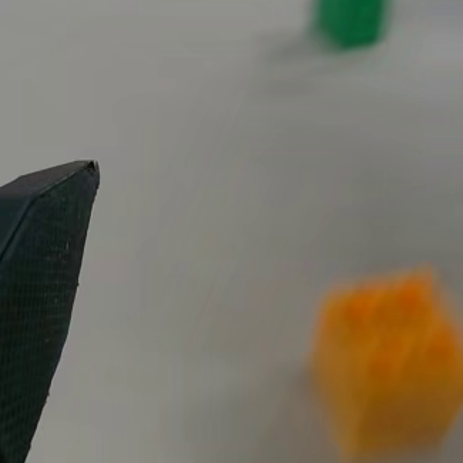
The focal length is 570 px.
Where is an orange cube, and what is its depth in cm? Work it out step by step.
Location: (396, 366)
Edge pixels: (377, 281), (414, 445)
Span in pixels = √((414 - 377)² + (445 - 281)²) = 168 px
Physical span ≈ 4.3 cm
Depth = focal length · physical span / span in pixels = 570 · 4.3 / 168 = 14.6 cm
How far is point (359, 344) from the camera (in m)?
0.140
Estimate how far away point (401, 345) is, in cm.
13.8
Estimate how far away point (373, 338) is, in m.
0.140
